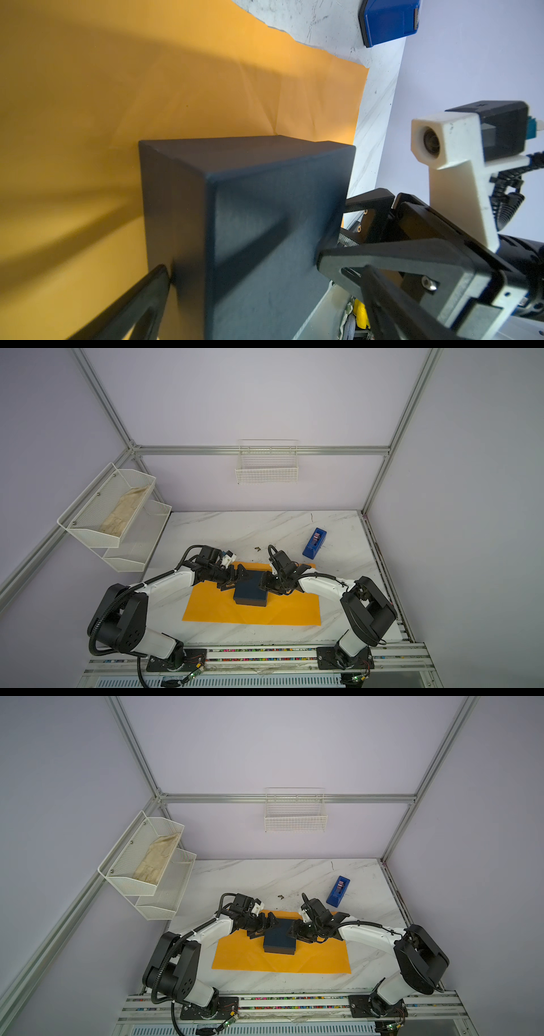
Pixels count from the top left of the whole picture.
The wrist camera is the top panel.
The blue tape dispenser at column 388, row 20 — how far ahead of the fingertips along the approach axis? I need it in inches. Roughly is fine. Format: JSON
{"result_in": 10}

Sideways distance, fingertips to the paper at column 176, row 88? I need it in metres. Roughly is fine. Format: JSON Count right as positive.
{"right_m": -0.05}

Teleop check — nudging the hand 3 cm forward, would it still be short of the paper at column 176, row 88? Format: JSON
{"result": true}

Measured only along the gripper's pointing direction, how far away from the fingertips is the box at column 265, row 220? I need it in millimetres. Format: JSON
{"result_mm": 7}

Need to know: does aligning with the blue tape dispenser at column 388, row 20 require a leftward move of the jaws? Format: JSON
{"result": false}

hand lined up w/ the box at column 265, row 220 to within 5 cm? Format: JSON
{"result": true}

